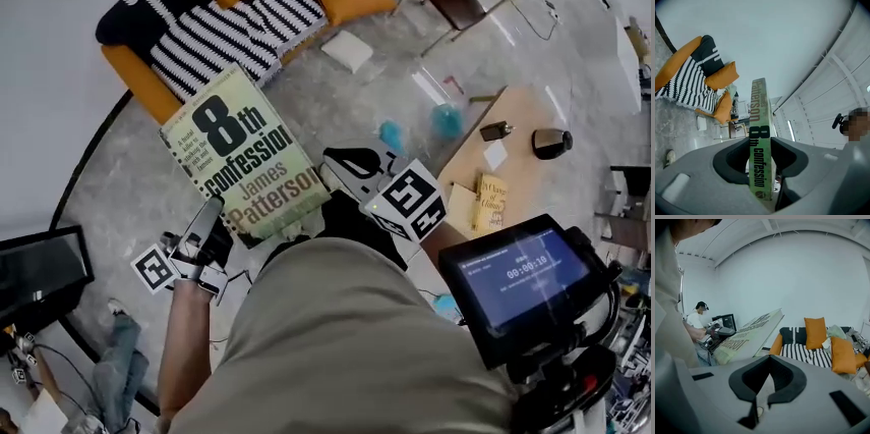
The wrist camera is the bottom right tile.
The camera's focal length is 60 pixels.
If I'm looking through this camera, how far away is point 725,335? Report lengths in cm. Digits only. 24.5
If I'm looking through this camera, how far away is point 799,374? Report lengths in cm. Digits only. 4.7
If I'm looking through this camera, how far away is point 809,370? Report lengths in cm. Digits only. 5.0
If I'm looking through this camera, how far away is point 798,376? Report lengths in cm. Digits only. 4.5
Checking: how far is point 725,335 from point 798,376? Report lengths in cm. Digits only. 27.4
